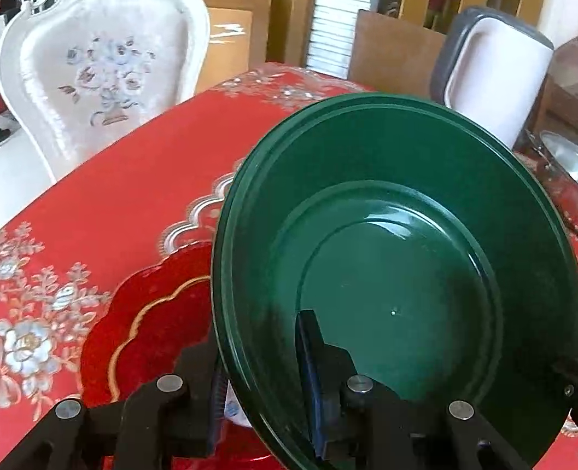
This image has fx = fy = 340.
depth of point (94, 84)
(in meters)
0.593 meters.

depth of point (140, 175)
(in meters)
0.352 meters.

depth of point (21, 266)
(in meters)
0.240 meters.

